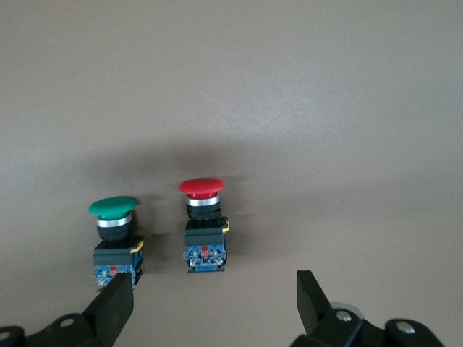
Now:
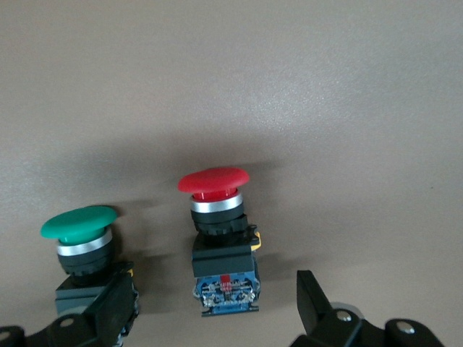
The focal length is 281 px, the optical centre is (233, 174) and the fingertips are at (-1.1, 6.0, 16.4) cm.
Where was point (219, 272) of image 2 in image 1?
[201, 244]
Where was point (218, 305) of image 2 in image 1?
[198, 265]
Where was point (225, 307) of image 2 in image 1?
[203, 267]
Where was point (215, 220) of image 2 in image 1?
[201, 211]
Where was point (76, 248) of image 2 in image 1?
[109, 222]
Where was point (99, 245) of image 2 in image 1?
[124, 222]
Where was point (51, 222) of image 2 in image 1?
[94, 204]
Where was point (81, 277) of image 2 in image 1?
[111, 241]
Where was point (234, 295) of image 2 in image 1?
[209, 259]
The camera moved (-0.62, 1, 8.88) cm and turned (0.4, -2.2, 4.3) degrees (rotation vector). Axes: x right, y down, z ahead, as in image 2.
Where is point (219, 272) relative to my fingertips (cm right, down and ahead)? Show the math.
Match in image 1: (201, 244)
Lens distortion: small
Corrected for the turn = (201, 244) rotated by (-0.4, 2.2, -4.3) degrees = (217, 248)
Shift in y = 248 - 272 = -24 px
Pixels from centre = 248 - 174 = 74 px
Depth = (focal length * move down - pixels from centre * move ahead) / shift = (281 * 1 - 74 * 8.88) / (-24) = (281 - 657.12) / (-24) = -376.12 / (-24) = 15.7 cm
Right of the camera = (x - centre x) * depth / focal length = (219 - 233) * 15.7 / 281 = -0.8 cm
Down from the camera = (y - centre y) * depth / focal length = (272 - 174) * 15.7 / 281 = 5.5 cm
From the fingertips = (right, down, depth) - fingertips = (-0.8, 5.5, 15.7) - (-1.1, 6.0, 16.4) = (0.3, -0.5, -0.7) cm
Between the fingers? yes
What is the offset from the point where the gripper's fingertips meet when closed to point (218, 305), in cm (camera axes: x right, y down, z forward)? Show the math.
Match in image 1: (198, 265)
Lens distortion: small
Corrected for the turn = (198, 265) rotated by (-0.4, 2.2, -4.3) degrees = (216, 269)
Shift in y = 269 - 305 = -36 px
Pixels from centre = 269 - 174 = 95 px
Depth = (focal length * move down - pixels from centre * move ahead) / shift = (281 * 1 - 95 * 8.88) / (-36) = (281 - 843.6) / (-36) = -562.6 / (-36) = 15.6 cm
Right of the camera = (x - centre x) * depth / focal length = (218 - 233) * 15.6 / 281 = -0.8 cm
Down from the camera = (y - centre y) * depth / focal length = (305 - 174) * 15.6 / 281 = 7.3 cm
From the fingertips = (right, down, depth) - fingertips = (-0.8, 7.3, 15.6) - (-1.1, 6.0, 16.4) = (0.3, 1.3, -0.8) cm
Between the fingers? maybe
